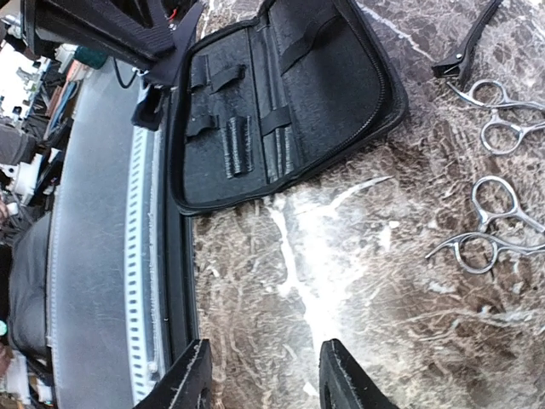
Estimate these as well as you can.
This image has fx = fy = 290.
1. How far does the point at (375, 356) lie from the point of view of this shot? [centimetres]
About 15.3 cm from the camera.
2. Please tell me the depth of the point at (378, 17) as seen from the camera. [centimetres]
About 20.4 cm from the camera.
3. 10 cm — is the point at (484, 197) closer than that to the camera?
no
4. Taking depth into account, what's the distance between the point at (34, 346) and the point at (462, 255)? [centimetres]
approx 91.9 cm
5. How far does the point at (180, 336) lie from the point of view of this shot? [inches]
I'd estimate 9.9 in.
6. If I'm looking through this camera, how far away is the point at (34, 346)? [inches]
It's roughly 21.9 in from the lens.
